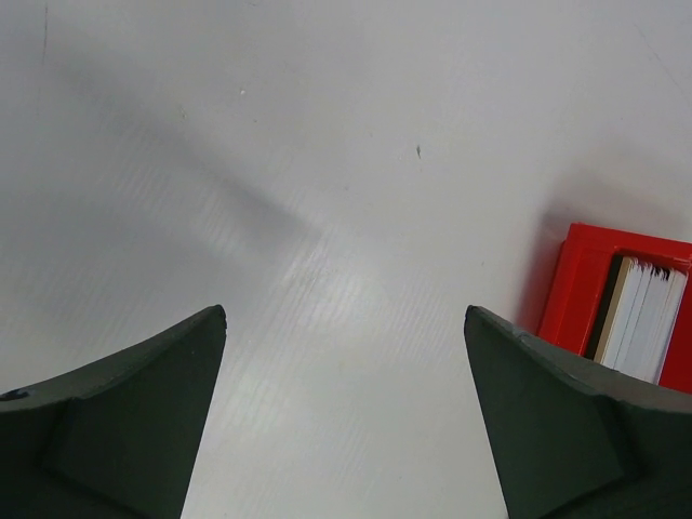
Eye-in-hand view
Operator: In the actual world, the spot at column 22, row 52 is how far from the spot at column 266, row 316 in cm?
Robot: 15.0 cm
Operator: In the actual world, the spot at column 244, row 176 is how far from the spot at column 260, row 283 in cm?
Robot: 5.4 cm
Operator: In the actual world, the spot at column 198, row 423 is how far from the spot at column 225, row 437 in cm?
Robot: 11.4 cm
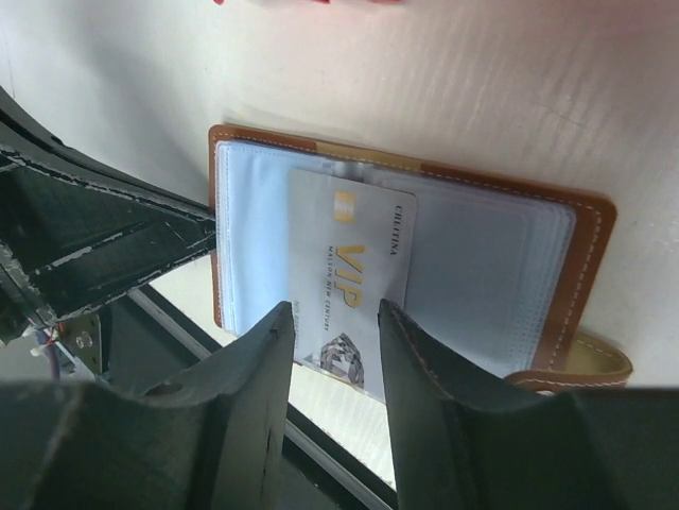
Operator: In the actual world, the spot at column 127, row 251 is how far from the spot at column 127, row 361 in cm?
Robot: 17.5 cm
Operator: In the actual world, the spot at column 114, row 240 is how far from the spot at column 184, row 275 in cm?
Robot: 7.1 cm
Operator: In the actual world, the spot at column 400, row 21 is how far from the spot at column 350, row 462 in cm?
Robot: 19.7 cm
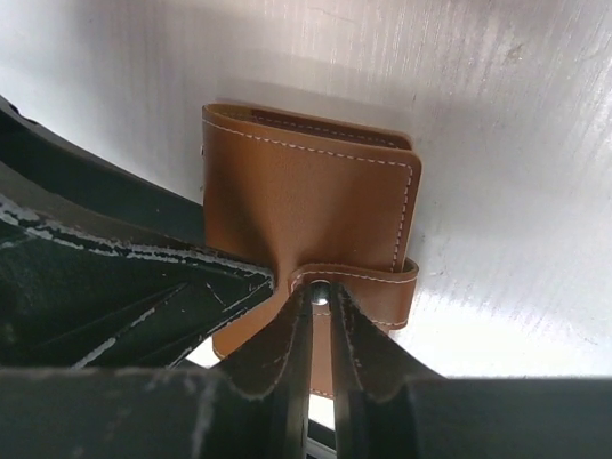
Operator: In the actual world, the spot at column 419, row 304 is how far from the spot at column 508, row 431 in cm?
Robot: 13.6 cm
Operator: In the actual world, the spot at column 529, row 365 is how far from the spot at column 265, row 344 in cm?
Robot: 10.9 cm
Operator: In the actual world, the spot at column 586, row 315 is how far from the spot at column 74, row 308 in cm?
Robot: 14.9 cm
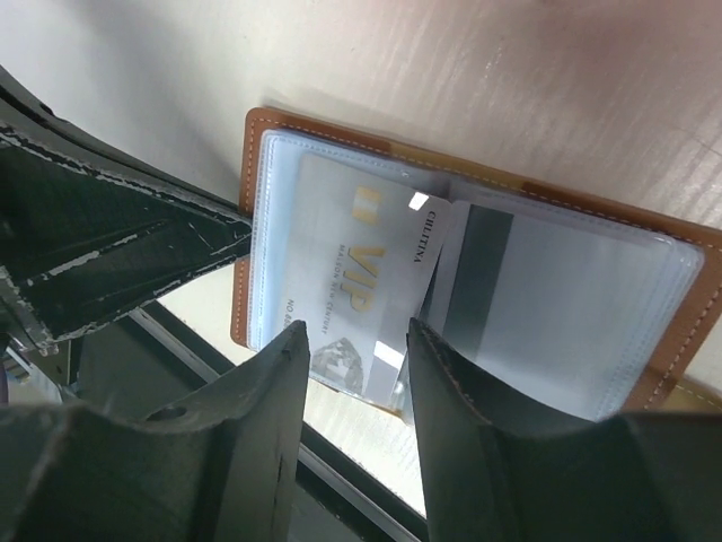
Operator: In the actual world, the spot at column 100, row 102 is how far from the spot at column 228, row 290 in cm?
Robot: 10.7 cm
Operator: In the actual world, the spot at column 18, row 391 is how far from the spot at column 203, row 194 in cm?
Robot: 32.0 cm
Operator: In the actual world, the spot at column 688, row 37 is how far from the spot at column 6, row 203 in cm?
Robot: 18.4 cm
